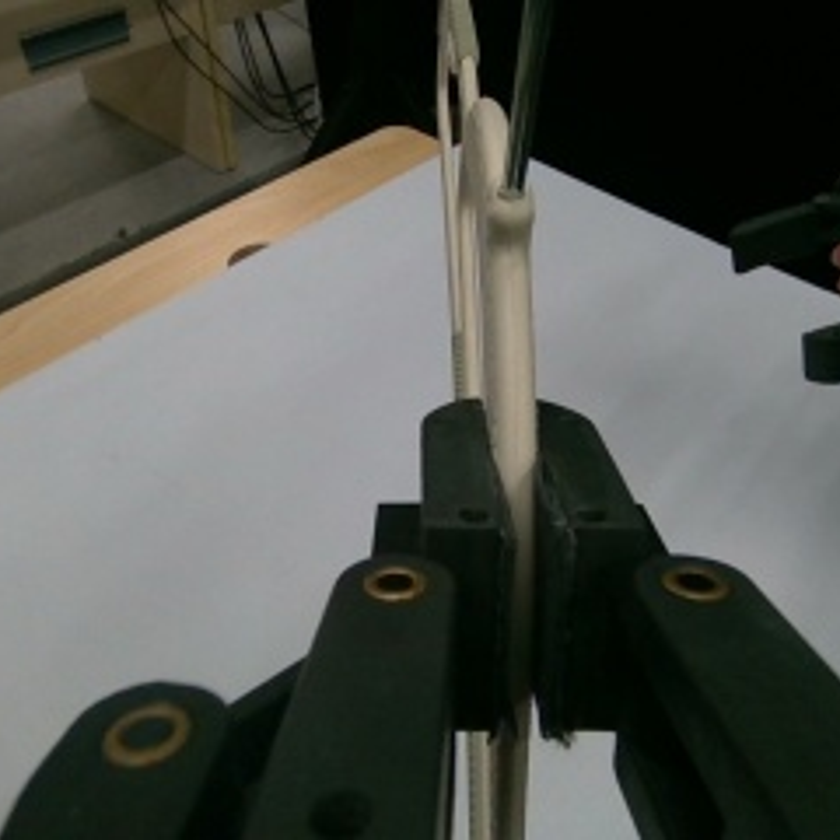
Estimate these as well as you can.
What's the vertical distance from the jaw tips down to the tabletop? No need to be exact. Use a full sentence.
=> The fingertips are 250 mm off the tabletop.
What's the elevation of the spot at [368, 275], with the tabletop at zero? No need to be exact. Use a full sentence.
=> Relative to the tabletop, the height of the spot at [368, 275] is 0 mm.
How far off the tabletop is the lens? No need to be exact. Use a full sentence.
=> The lens's height over the tabletop is 338 mm.
